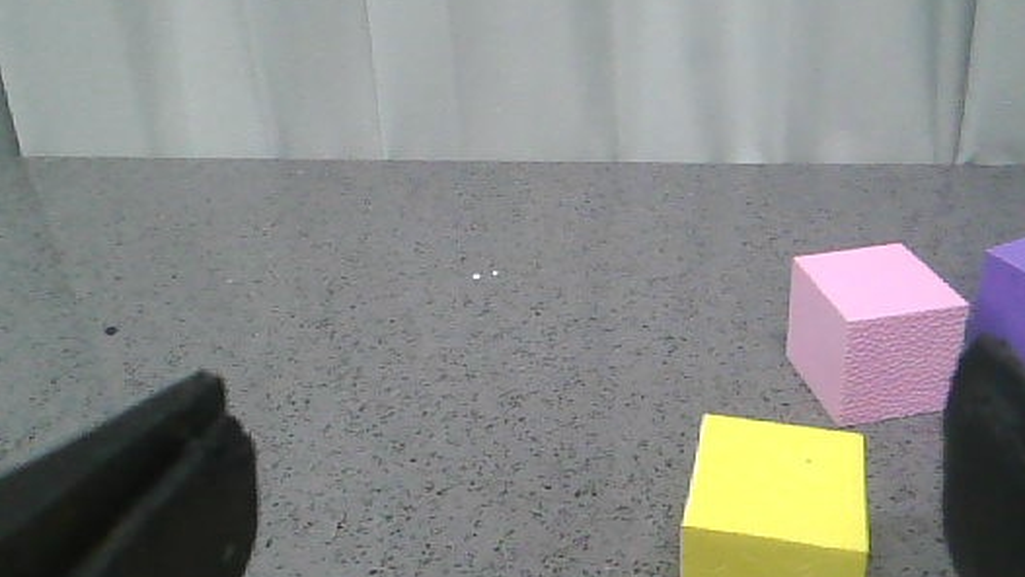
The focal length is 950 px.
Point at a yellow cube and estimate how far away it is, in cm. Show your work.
Pixel: (774, 521)
Edge pixels: (683, 533), (866, 559)
Span in the image = √((866 − 683)² + (559 − 533)²) = 185 px
Physical span ≈ 5.9 cm
Depth = focal length × physical span ÷ span in the image = 950 × 5.9 ÷ 185 = 30.3 cm
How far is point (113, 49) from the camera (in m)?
0.739
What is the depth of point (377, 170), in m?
0.742
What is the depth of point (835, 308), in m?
0.443
